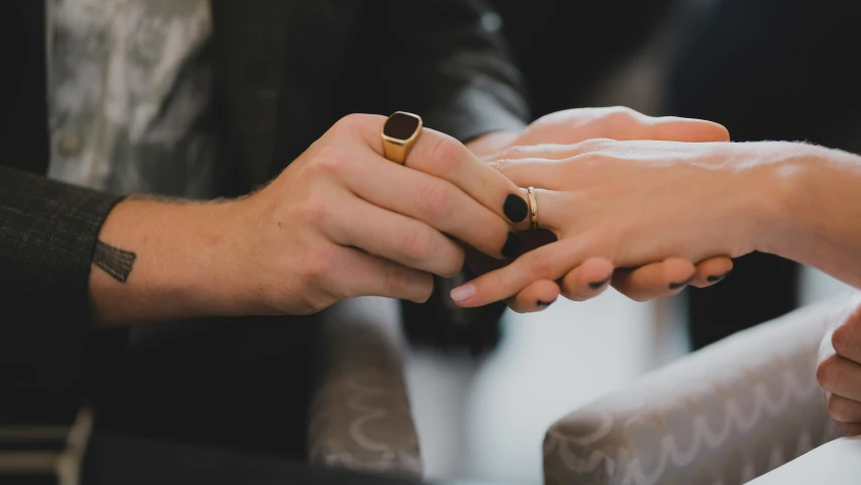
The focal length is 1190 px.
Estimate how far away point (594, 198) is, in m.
0.550
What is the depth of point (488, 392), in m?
0.738
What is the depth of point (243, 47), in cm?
71.2
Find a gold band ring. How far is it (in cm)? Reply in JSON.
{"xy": [400, 135], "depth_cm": 51.7}
